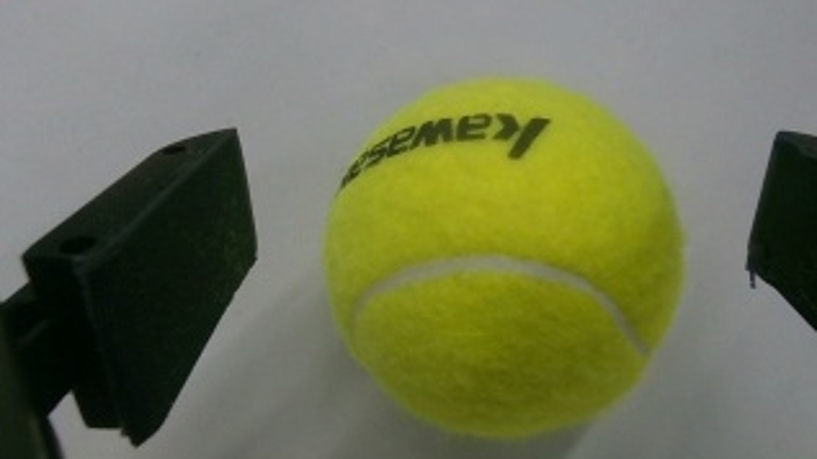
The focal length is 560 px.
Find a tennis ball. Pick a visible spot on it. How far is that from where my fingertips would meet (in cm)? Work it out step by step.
Where the fingertips would meet: at (490, 178), depth ≈ 10.8 cm
Tennis ball: at (506, 235), depth ≈ 7.8 cm
Ahead = object depth - fingertip depth = 7.8 - 10.8 = -3.0 cm
Right of the fingertips ≈ 0.1 cm
Down from the fingertips ≈ 0.9 cm
Straight-line distance = √(ahead² + right² + down²) = √((-3.0)² + 0.1² + 0.9²) = 3.1 cm
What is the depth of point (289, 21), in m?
0.16
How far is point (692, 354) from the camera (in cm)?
13.9
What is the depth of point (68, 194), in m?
0.13
